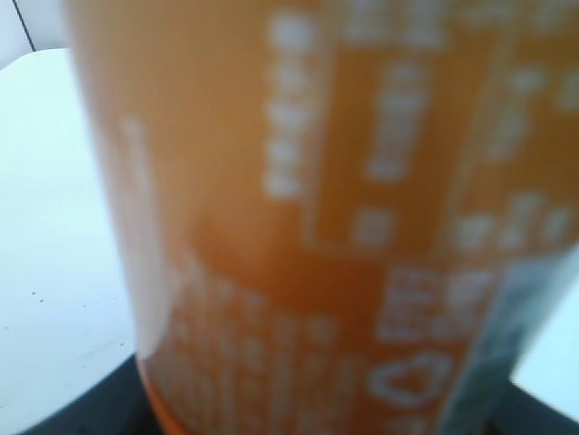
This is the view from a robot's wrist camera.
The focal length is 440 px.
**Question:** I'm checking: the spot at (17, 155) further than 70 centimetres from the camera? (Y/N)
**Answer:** N

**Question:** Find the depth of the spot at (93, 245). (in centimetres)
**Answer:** 25.5 centimetres

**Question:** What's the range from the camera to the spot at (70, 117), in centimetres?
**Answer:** 41.3 centimetres

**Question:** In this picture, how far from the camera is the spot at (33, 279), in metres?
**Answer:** 0.236 metres

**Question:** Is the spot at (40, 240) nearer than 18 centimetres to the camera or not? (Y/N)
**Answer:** N

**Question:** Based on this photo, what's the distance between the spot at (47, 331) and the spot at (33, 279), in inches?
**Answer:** 1.6 inches

